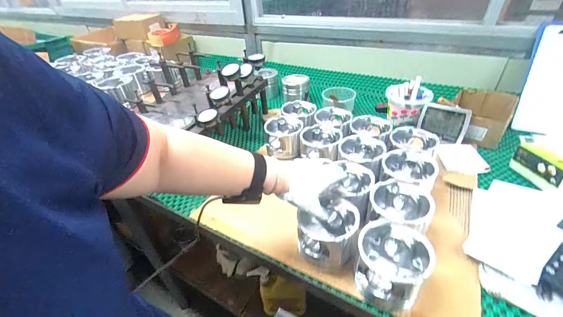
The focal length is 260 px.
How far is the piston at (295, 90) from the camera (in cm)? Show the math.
Edges: (293, 74), (293, 100)
Real size ≈ 10.9 cm
Size in pixels = 100 − 74 = 26 px
Distance = focal length × real size ÷ size in pixels = 260 × 10.9 ÷ 26 = 109.0 cm
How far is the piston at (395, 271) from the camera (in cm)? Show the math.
Edges: (390, 221), (390, 312)
Real size ≈ 15.6 cm
Size in pixels = 312 − 221 = 91 px
Distance = focal length × real size ÷ size in pixels = 260 × 15.6 ÷ 91 = 44.6 cm
